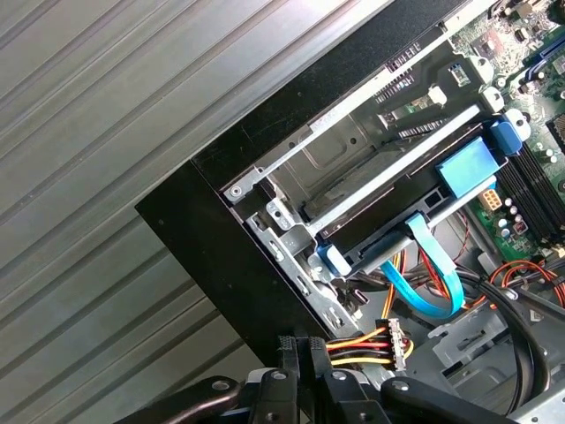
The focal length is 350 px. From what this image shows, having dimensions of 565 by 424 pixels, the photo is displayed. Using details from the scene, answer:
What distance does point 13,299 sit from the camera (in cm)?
34.8

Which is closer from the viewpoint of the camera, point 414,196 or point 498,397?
point 414,196

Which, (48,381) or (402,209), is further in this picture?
(48,381)

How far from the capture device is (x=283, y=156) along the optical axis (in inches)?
6.54

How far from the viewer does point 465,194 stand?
0.183 m

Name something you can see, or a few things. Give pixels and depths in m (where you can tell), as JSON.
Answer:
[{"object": "black connector", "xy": [397, 339], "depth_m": 0.167}, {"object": "blue data cable", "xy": [455, 290]}]

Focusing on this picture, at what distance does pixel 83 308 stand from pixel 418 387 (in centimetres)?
34.7

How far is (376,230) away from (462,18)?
106 millimetres

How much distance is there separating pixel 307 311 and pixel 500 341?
0.275m

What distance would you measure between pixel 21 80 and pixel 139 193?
14.7cm

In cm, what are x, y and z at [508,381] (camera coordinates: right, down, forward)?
(16.3, 11.9, 24.9)

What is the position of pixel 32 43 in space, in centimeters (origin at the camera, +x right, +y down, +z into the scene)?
(-22.8, -15.7, 31.4)

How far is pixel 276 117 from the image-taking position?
15.6cm

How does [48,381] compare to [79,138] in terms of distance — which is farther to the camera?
[48,381]

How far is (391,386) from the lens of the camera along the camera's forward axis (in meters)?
0.106

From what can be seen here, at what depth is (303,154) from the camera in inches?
12.89

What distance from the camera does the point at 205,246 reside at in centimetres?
16.4

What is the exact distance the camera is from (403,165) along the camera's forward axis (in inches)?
7.09
